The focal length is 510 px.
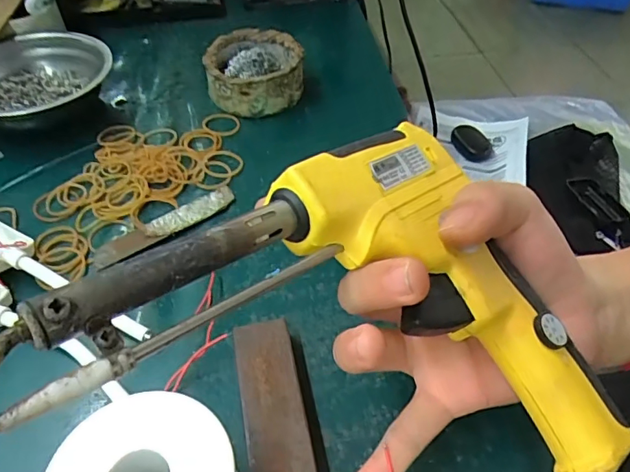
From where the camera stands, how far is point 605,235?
786 millimetres

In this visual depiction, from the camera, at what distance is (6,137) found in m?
0.402

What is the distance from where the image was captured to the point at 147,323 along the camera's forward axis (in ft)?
0.976

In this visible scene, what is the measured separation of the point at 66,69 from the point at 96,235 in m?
0.219

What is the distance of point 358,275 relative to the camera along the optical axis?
0.178m

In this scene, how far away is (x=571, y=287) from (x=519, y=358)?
4.6cm

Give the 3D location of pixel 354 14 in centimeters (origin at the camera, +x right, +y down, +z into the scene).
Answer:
(4.6, -25.8, 58.9)

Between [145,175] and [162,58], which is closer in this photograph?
[145,175]

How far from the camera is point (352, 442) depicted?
24.4cm

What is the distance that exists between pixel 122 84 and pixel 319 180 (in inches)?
14.66

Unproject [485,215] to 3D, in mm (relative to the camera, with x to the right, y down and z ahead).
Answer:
(60, -7, 177)

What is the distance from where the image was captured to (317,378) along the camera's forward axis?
267mm

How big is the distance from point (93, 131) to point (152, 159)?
0.341ft

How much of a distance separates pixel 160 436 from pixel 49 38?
423mm

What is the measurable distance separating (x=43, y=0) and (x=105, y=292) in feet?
1.559

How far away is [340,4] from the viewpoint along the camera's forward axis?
1.893 ft

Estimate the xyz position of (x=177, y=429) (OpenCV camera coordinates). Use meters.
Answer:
(-0.050, 0.071, 0.185)

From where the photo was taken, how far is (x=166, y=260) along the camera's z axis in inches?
5.40

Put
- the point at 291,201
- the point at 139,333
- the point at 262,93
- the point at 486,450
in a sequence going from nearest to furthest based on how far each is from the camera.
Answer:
1. the point at 291,201
2. the point at 486,450
3. the point at 139,333
4. the point at 262,93

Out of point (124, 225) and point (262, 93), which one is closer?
point (124, 225)

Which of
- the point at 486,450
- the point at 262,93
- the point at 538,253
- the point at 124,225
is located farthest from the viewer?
the point at 262,93

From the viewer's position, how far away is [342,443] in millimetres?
244

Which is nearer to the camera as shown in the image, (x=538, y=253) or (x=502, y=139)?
(x=538, y=253)
